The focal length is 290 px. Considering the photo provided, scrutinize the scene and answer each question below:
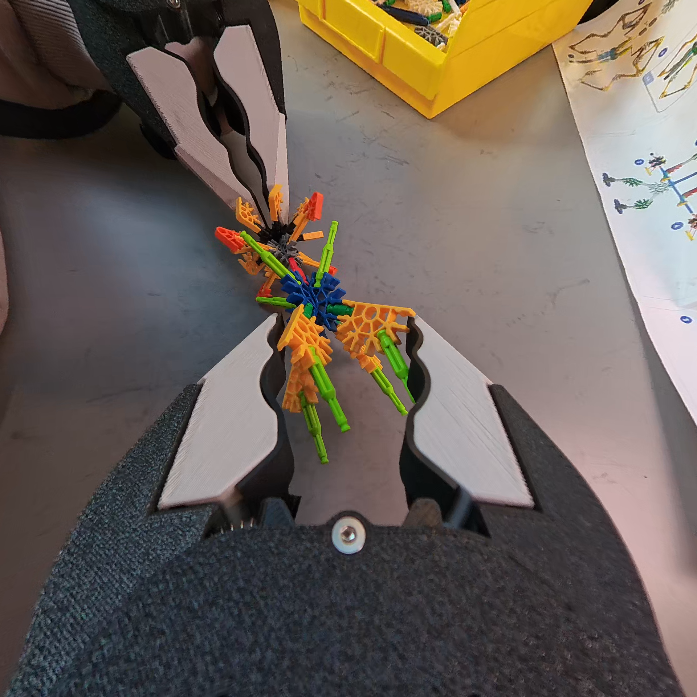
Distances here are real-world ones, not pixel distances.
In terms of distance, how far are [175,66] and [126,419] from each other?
18.8 centimetres

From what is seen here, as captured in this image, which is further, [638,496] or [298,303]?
[638,496]

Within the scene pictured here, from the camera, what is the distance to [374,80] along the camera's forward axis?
0.950ft

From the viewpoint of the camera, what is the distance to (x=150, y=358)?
0.182 meters

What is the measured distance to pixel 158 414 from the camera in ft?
0.563

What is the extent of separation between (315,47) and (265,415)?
0.394m

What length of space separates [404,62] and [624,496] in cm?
35.2

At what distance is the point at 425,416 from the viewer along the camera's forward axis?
8.1 centimetres

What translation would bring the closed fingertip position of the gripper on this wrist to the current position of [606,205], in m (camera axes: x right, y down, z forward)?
(0.226, -0.111, 0.103)

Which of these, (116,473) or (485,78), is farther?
(485,78)

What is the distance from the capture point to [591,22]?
0.341 meters

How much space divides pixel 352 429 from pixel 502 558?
0.131 m

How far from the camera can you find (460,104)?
0.288 m

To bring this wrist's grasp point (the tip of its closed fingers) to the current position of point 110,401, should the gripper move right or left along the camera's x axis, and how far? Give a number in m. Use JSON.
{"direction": "left", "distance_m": 0.139}

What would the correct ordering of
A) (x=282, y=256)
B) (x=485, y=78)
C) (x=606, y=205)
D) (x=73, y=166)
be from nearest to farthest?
1. (x=282, y=256)
2. (x=73, y=166)
3. (x=606, y=205)
4. (x=485, y=78)

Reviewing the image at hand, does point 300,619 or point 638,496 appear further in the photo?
point 638,496

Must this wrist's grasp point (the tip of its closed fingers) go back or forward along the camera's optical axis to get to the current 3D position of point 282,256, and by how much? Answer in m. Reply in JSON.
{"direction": "forward", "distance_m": 0.019}

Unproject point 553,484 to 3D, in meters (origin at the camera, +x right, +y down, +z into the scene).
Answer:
(0.045, 0.030, 0.065)

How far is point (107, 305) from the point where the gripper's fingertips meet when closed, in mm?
163

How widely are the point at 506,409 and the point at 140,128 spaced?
1.045 ft

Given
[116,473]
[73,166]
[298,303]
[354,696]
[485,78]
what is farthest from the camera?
[485,78]

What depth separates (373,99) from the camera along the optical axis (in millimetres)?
281

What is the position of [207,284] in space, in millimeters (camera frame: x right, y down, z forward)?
(-97, -45, 202)

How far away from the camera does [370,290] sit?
21.1 cm

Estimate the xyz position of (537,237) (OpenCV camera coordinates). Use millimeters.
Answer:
(155, -91, 239)

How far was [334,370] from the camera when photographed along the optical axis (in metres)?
0.189

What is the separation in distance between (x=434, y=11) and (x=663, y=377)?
0.422 metres
